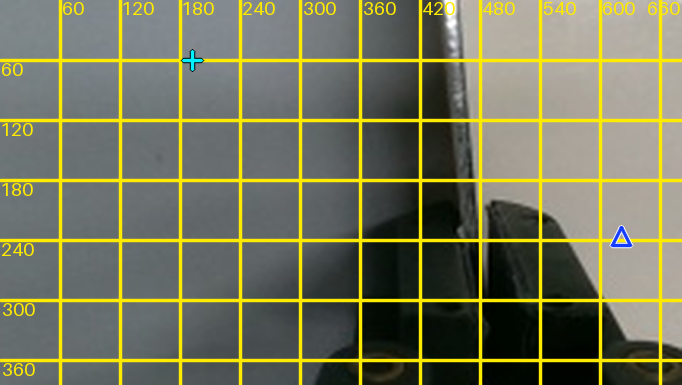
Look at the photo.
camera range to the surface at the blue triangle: 5 in
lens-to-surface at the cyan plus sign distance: 4 in
